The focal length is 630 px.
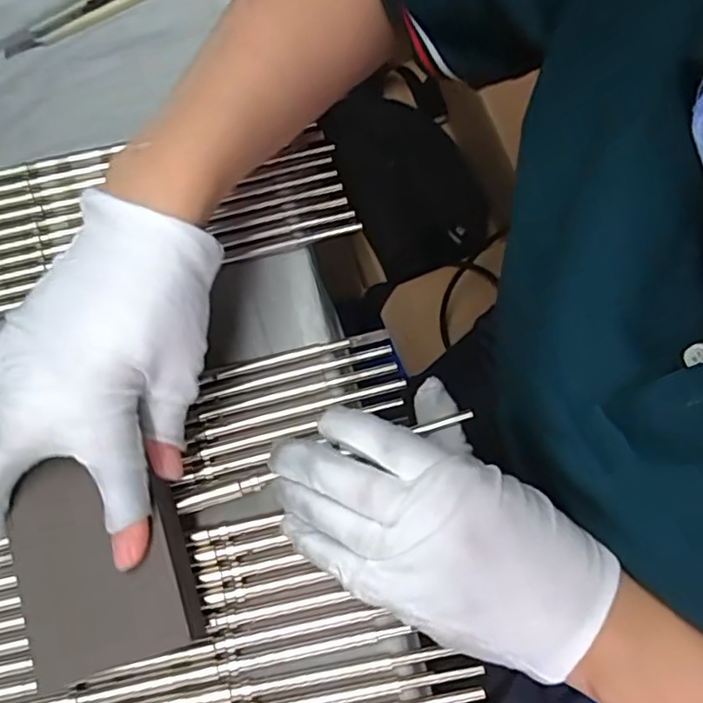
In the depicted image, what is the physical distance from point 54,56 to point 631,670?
469 mm

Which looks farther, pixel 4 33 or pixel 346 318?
pixel 346 318

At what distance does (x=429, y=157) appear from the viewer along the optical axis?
0.808m

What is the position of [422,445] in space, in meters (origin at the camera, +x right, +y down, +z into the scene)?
(0.030, 0.041, 0.268)

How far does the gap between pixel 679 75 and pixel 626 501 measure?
0.502ft

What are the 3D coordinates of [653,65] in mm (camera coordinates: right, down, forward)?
(97, -92, 217)

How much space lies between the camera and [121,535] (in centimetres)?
25.5

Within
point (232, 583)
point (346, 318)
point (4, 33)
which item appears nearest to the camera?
point (232, 583)

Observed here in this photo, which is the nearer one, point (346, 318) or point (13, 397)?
point (13, 397)

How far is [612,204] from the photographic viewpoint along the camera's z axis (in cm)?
23.9

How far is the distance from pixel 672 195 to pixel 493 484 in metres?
0.121

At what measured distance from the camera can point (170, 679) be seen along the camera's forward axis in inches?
10.86

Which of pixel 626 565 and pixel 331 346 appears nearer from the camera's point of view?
pixel 626 565

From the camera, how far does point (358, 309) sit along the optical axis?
0.658 meters

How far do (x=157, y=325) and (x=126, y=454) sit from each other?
0.055 m

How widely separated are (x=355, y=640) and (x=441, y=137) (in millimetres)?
662

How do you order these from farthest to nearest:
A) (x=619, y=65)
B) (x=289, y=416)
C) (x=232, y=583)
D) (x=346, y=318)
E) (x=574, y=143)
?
(x=346, y=318), (x=289, y=416), (x=232, y=583), (x=574, y=143), (x=619, y=65)

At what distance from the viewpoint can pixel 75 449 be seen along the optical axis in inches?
9.94

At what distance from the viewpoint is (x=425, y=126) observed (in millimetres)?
781

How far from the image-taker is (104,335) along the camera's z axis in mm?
246

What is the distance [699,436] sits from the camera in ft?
0.737

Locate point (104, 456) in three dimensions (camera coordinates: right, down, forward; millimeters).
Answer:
(-102, 44, 251)

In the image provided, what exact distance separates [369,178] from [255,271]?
18.29 inches
